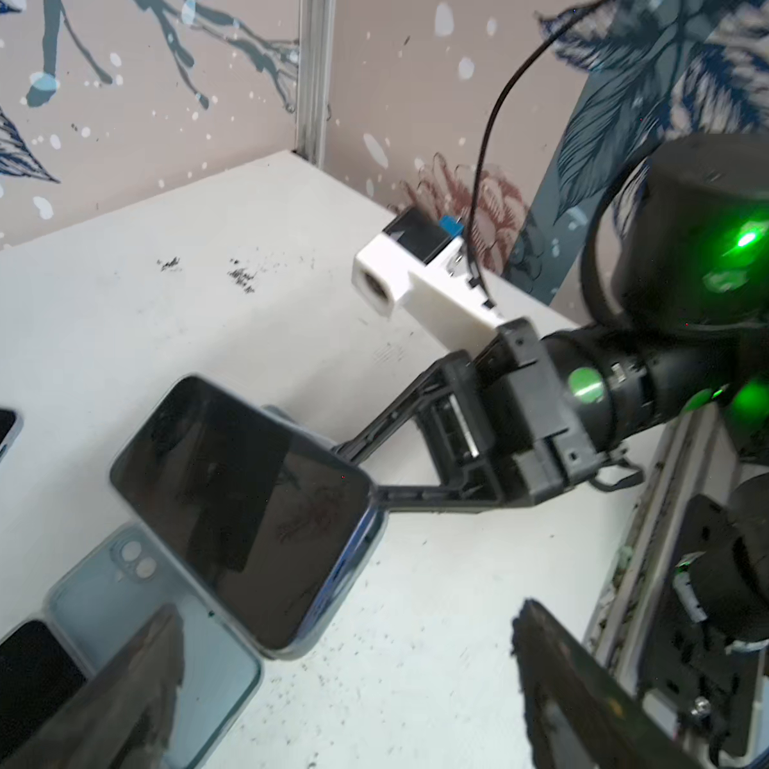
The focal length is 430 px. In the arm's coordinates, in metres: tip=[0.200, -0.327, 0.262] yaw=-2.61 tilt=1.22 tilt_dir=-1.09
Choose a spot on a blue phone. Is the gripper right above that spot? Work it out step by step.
Blue phone: at (108, 596)
Where the gripper would land: (293, 744)
Error right in the picture: about -0.138 m
Error up in the picture: about 0.078 m
Picture right, in the arm's axes = (cos(yaw), sin(yaw)) = (cos(-2.61), sin(-2.61)) = (-0.862, -0.507)
Picture up, in the arm's axes = (-sin(yaw), cos(yaw)) = (0.507, -0.862)
Move = error right * picture right + error up * picture up = -0.138 * (-0.862, -0.507) + 0.078 * (0.507, -0.862) = (0.159, 0.003) m
Target = tip + move = (0.200, -0.327) + (0.159, 0.003) = (0.359, -0.324) m
Distance to move = sqrt(0.159^2 + 0.003^2) = 0.159 m
Lined up (within 0.02 m)? 0.159 >= 0.02, so no
